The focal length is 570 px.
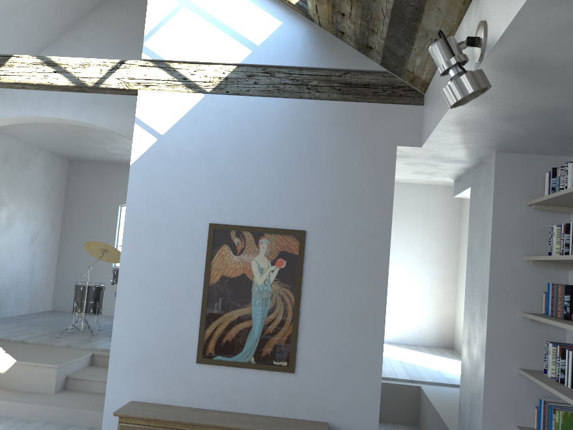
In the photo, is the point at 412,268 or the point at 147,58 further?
the point at 412,268

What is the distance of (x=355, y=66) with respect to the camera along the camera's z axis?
436 cm

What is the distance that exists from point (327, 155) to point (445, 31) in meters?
1.39

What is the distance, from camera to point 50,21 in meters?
5.66

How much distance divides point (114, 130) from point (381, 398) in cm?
437

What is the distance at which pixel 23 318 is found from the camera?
9626 millimetres

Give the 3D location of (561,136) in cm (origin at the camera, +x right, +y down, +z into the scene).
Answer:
(172, -50, 359)

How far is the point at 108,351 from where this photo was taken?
7462mm

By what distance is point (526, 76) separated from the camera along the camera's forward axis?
2.58m

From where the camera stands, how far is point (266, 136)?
4.38m

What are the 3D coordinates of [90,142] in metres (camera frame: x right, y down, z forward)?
(-3.12, -1.16, 9.13)

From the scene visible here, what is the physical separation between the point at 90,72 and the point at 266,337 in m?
2.51

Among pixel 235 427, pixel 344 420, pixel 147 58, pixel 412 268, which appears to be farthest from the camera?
pixel 412 268

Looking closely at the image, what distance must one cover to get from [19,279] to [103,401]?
4512 mm

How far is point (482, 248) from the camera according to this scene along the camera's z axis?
441 centimetres

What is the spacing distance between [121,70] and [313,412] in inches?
119

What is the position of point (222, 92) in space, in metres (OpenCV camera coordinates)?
(-0.50, -0.95, 4.46)

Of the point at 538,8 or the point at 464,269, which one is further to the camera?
the point at 464,269

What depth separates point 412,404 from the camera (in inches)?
272

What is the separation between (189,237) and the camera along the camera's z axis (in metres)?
4.37

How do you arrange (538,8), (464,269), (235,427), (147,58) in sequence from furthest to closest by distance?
(464,269) → (147,58) → (235,427) → (538,8)

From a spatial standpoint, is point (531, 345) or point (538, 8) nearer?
point (538, 8)

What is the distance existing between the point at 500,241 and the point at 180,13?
301 centimetres
